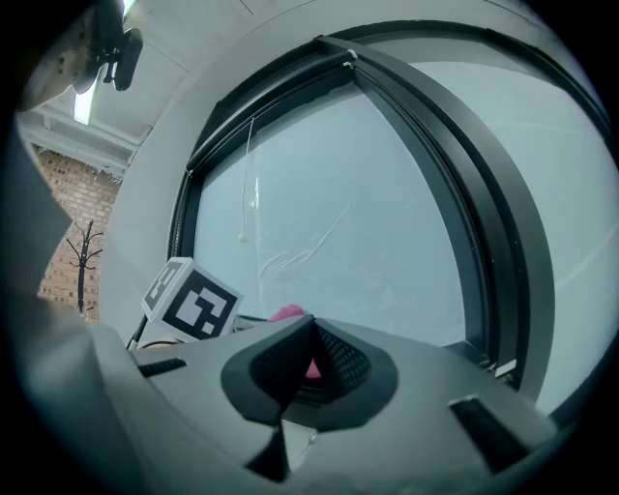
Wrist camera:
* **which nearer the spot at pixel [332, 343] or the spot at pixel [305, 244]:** the spot at pixel [332, 343]
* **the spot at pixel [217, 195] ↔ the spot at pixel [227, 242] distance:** 24.1 cm
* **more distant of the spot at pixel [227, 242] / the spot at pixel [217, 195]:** the spot at pixel [217, 195]
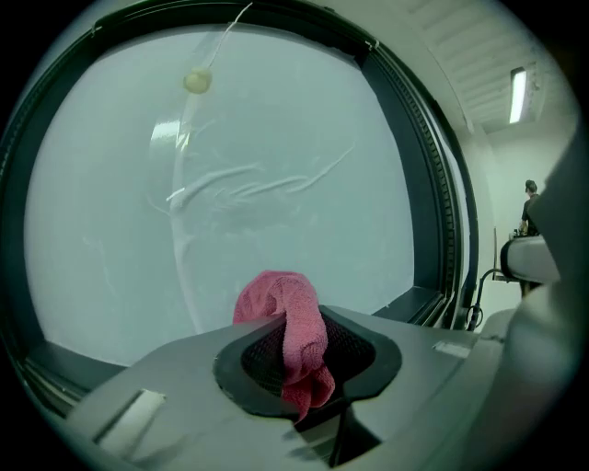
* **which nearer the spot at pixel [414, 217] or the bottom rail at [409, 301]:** the bottom rail at [409, 301]
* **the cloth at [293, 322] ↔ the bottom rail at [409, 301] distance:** 24.6 cm
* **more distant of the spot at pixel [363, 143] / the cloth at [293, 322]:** the spot at pixel [363, 143]
